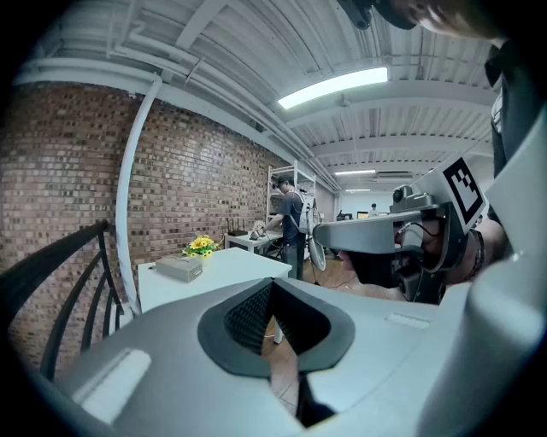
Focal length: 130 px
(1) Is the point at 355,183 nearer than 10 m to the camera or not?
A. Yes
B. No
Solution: A
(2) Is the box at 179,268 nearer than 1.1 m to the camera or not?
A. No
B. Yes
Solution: B
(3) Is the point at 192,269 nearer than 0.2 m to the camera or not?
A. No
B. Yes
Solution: A
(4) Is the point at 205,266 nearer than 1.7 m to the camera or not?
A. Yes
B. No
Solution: A
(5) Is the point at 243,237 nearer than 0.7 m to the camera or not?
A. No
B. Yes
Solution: A
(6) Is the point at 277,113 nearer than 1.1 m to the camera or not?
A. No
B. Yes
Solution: A
